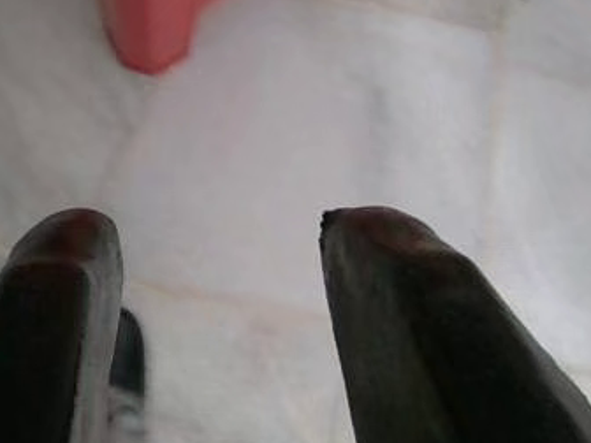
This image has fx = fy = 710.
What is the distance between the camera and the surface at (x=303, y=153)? approx. 645 mm
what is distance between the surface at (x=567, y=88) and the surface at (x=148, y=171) approx. 394 mm
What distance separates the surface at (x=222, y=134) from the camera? approx. 632 mm
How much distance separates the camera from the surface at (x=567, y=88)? approx. 687 mm
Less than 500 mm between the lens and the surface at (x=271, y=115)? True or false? false
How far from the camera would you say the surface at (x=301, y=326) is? approx. 643 mm
